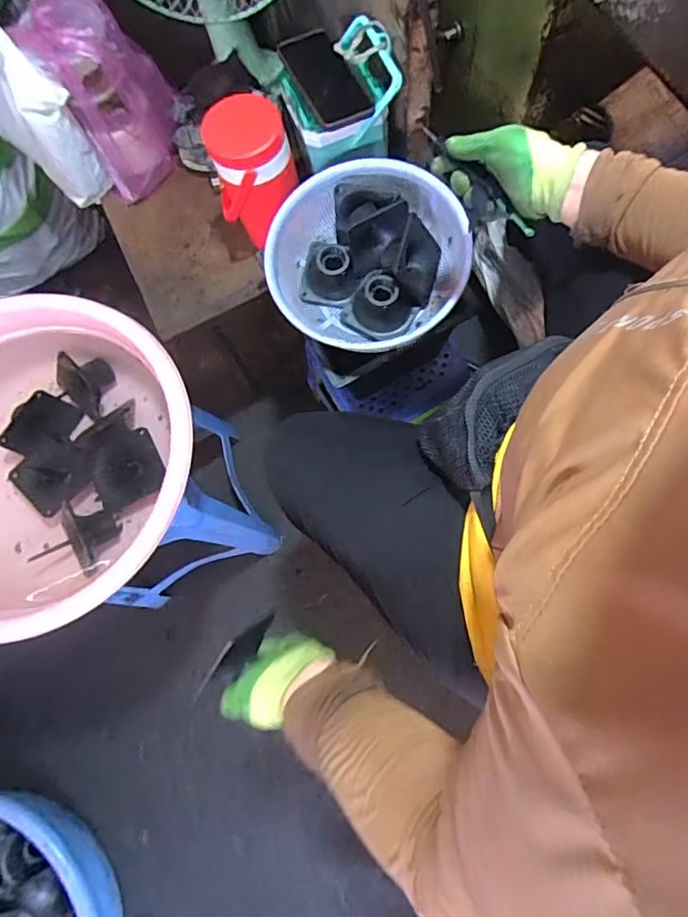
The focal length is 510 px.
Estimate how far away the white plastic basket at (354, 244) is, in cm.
69.3
